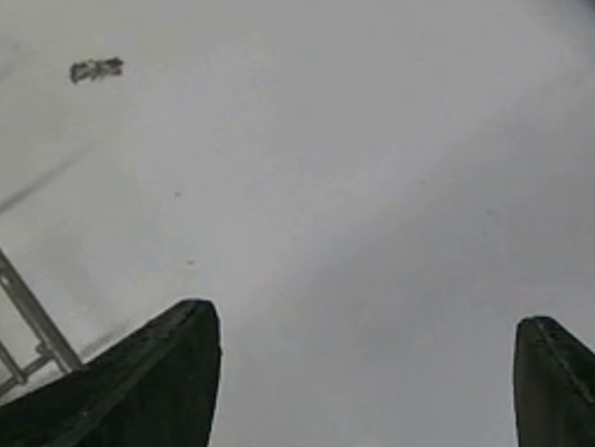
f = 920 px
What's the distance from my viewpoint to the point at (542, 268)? 0.512 m
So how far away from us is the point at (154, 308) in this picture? 0.494 m
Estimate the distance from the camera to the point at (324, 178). 0.509 m
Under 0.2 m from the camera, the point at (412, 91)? nope
